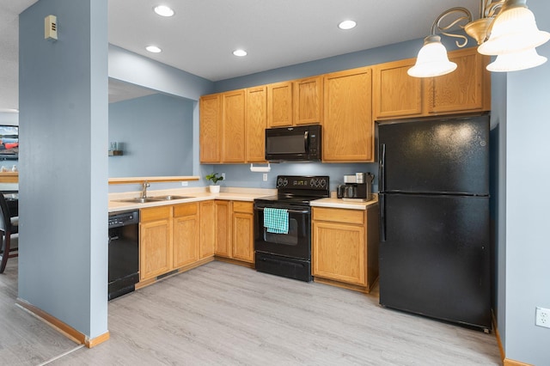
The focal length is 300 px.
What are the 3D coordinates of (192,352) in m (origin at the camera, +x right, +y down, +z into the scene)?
(-0.55, 1.14, 2.03)

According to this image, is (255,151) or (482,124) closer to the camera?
(482,124)

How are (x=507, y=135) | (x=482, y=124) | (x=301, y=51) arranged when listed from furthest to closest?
(x=301, y=51)
(x=482, y=124)
(x=507, y=135)

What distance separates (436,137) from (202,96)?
129 inches

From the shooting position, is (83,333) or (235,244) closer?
(83,333)

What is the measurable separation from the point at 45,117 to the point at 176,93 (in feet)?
6.27

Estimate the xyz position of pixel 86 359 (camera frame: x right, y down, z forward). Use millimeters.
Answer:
(-1217, 1139, 1955)

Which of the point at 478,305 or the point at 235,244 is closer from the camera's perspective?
the point at 478,305

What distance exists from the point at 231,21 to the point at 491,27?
7.71 ft

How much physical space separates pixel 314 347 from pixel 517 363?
123cm

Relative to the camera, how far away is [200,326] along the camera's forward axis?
236 cm

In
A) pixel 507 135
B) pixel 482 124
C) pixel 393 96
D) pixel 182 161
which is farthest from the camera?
pixel 182 161

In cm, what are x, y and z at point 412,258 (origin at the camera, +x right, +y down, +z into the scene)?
(114, 63, 252)

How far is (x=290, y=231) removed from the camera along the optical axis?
3387 mm

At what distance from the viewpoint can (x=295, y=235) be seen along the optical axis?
3355mm

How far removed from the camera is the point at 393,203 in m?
2.60

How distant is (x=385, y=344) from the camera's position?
214 cm

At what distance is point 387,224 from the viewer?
8.63 ft

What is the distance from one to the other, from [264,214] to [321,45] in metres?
2.03

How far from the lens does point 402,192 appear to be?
2557 millimetres

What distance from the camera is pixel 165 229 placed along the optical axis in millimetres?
3330

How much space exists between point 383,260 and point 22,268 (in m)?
3.20

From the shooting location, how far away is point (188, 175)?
4.74 m
